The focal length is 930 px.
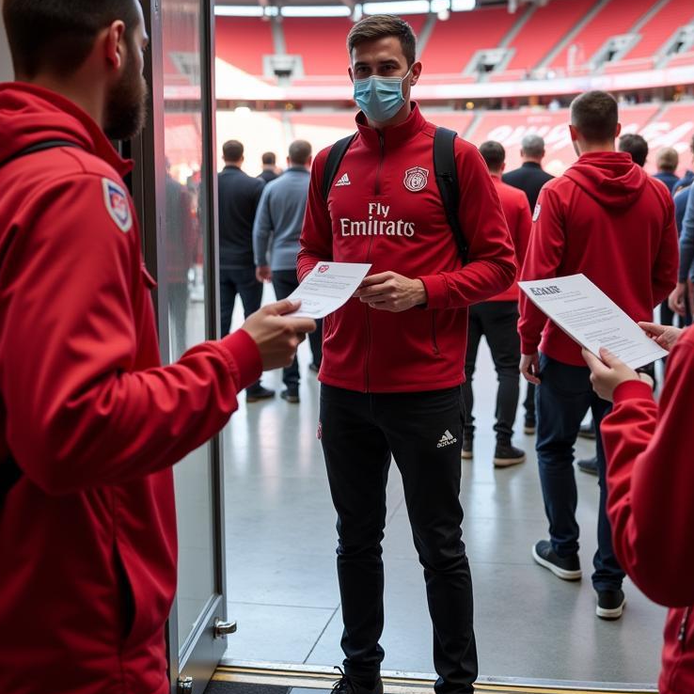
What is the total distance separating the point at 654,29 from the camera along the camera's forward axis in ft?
75.6

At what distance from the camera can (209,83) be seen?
303 cm

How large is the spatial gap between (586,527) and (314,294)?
9.90 feet

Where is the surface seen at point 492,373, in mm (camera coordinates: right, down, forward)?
(1348, 247, 8555)

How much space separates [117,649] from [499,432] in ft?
14.5

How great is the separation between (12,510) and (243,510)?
3587 mm

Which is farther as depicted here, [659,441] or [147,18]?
[147,18]

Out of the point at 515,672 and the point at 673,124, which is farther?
the point at 673,124

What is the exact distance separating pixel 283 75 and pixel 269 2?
86.8 inches

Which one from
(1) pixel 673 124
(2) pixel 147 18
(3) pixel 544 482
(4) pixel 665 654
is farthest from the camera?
(1) pixel 673 124

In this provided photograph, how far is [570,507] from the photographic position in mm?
3804

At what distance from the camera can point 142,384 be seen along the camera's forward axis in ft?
3.87

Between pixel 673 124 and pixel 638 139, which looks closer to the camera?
pixel 638 139

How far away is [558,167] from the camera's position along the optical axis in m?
23.6

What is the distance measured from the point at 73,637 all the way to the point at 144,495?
0.66ft

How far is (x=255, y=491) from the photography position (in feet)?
16.6

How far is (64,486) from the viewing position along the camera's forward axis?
1.14 m

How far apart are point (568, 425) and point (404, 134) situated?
1.57 m

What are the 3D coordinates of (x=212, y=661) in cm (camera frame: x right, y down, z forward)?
(-43, 101, 304)

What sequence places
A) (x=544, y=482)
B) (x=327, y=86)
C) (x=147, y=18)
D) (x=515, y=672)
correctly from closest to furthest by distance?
1. (x=147, y=18)
2. (x=515, y=672)
3. (x=544, y=482)
4. (x=327, y=86)

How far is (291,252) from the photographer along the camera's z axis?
272 inches

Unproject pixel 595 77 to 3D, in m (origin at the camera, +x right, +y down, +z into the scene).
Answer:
(6.58, -7.13, 24.06)

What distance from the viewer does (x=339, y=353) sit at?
2577mm
